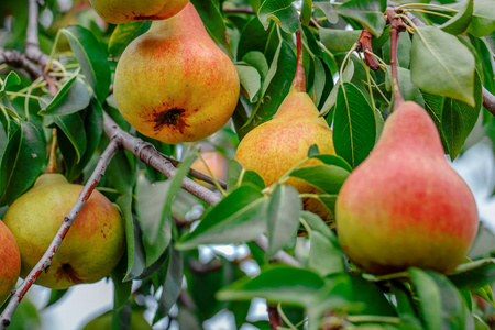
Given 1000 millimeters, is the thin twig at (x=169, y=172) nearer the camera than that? yep
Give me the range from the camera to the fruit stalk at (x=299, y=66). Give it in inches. 21.7
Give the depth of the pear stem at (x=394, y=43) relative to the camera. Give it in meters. 0.460
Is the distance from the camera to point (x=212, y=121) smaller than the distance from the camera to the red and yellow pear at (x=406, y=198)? nope
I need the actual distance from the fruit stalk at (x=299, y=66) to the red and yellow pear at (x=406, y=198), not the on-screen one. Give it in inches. 7.5
